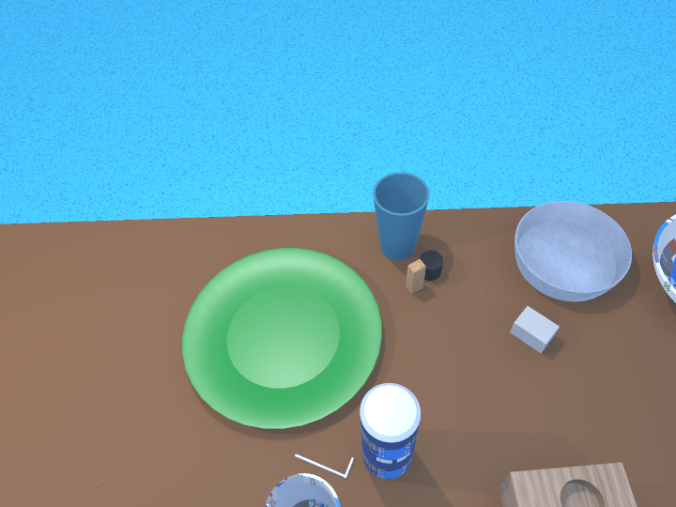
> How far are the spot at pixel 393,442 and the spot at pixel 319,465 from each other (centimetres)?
14.6
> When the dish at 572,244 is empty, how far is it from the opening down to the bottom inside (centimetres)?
3.1
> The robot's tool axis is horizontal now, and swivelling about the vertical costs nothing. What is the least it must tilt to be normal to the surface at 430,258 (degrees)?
90
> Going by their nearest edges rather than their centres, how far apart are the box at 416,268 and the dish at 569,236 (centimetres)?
11.7
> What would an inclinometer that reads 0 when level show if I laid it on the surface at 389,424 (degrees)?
0
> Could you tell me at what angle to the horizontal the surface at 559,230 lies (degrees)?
0
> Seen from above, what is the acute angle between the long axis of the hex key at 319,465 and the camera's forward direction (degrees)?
63
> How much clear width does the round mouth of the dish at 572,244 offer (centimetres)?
13.4
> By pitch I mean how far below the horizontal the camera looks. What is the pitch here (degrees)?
56
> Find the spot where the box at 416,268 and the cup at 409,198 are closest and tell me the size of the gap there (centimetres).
3.0
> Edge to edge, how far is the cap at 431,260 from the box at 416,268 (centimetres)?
0.7
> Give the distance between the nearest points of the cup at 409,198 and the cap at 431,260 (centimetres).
1.5
